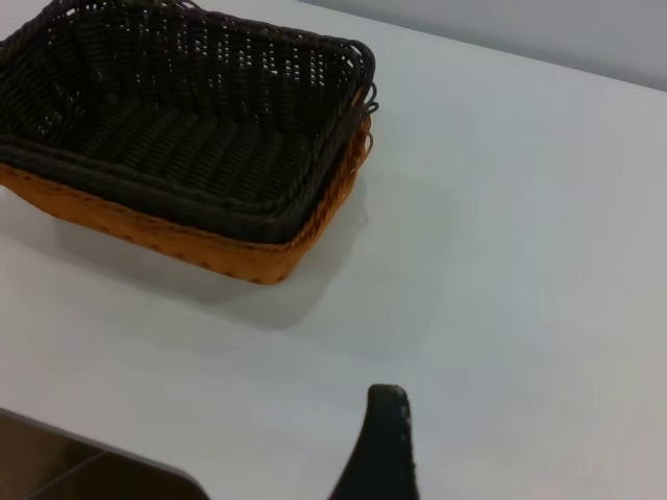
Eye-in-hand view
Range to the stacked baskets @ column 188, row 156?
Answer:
61.3 centimeters
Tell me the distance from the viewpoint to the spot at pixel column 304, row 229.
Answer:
48.8 centimeters
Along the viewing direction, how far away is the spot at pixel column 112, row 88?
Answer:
65.5 centimeters
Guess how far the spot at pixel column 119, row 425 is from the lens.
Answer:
47.0 centimeters
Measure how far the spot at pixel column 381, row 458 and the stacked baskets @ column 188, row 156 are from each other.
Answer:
55.1 centimeters
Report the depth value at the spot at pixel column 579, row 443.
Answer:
48.2 centimeters
